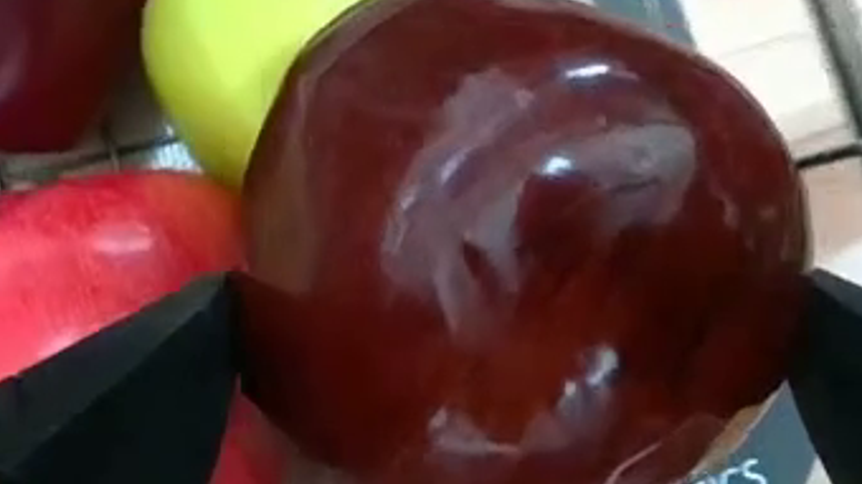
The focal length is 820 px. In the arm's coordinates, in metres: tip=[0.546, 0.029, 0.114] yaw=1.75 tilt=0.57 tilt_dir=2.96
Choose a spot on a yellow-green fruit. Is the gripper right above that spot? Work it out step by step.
Yellow-green fruit: pixel (262, 6)
Where the gripper would land: (506, 310)
Error right in the image ≈ -0.033 m
Error up in the image ≈ 0.054 m
Image right, in the arm's axes = (cos(yaw), sin(yaw)) = (cos(1.75), sin(1.75)) = (-0.178, 0.984)
Image up, in the arm's axes = (-sin(yaw), cos(yaw)) = (-0.984, -0.178)
Move = error right × image right + error up × image up = -0.033 × (-0.178, 0.984) + 0.054 × (-0.984, -0.178) = (-0.047, -0.042) m
New position = tip + move = (0.546, 0.029) + (-0.047, -0.042) = (0.499, -0.013) m
Distance to move = √((-0.047)² + (-0.042)²) = 0.063 m
Lined up (within 0.02 m)? 0.063 ≥ 0.02, so no
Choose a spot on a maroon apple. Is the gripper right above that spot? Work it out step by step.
Maroon apple: pixel (513, 252)
Where the gripper would land: (506, 310)
Error right in the image ≈ -0.008 m
Error up in the image ≈ 0.006 m
Image right, in the arm's axes = (cos(yaw), sin(yaw)) = (cos(1.75), sin(1.75)) = (-0.178, 0.984)
Image up, in the arm's axes = (-sin(yaw), cos(yaw)) = (-0.984, -0.178)
Move = error right × image right + error up × image up = -0.008 × (-0.178, 0.984) + 0.006 × (-0.984, -0.178) = (-0.004, -0.009) m
New position = tip + move = (0.546, 0.029) + (-0.004, -0.009) = (0.542, 0.020) m
Distance to move = √((-0.004)² + (-0.009)²) = 0.010 m
Lined up (within 0.02 m)? 0.010 < 0.02, so yes
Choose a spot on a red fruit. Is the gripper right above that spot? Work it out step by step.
Red fruit: pixel (46, 300)
Where the gripper would land: (506, 310)
Error right in the image ≈ -0.065 m
Error up in the image ≈ 0.002 m
Image right, in the arm's axes = (cos(yaw), sin(yaw)) = (cos(1.75), sin(1.75)) = (-0.178, 0.984)
Image up, in the arm's axes = (-sin(yaw), cos(yaw)) = (-0.984, -0.178)
Move = error right × image right + error up × image up = -0.065 × (-0.178, 0.984) + 0.002 × (-0.984, -0.178) = (0.010, -0.064) m
New position = tip + move = (0.546, 0.029) + (0.010, -0.064) = (0.556, -0.035) m
Distance to move = √(0.010² + (-0.064)²) = 0.065 m
Lined up (within 0.02 m)? 0.065 ≥ 0.02, so no
